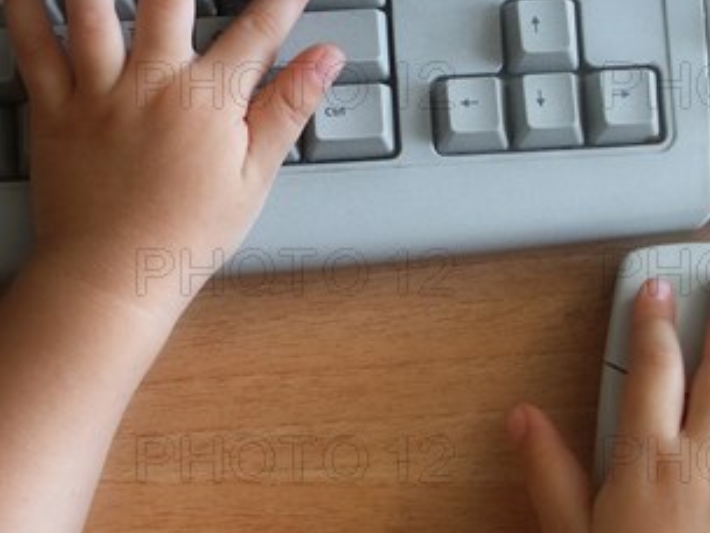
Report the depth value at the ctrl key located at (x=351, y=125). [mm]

Around 542 mm

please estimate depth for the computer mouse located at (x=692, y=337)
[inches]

Around 22.2 in

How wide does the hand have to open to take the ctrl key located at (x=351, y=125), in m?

Around 0.024 m

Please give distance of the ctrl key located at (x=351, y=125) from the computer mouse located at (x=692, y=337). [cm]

Around 10.6 cm

